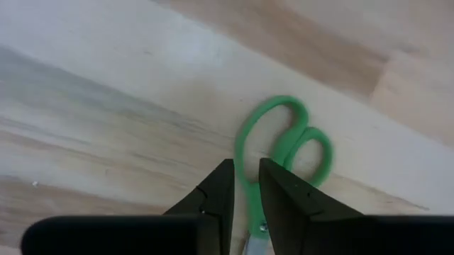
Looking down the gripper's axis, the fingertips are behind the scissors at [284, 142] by 1.9 cm.
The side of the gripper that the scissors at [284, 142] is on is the right.
